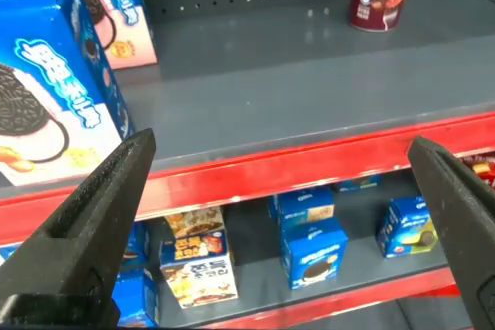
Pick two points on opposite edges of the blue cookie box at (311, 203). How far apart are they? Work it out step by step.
Real size: about 9.7 cm
Endpoints: (278, 213), (332, 198)
Apparent size = sqrt((332 - 278)^2 + (213 - 198)^2) = 56 px
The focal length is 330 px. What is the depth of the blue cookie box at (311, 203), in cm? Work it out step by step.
Distance from the camera = focal length * real size / apparent size = 330 * 9.7 / 56 = 57.2 cm
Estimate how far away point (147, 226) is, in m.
0.67
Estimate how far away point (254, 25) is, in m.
0.42
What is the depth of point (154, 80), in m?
0.35
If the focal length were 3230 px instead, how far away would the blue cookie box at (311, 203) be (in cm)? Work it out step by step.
Distance from the camera = focal length * real size / apparent size = 3230 * 9.7 / 56 = 559.5 cm
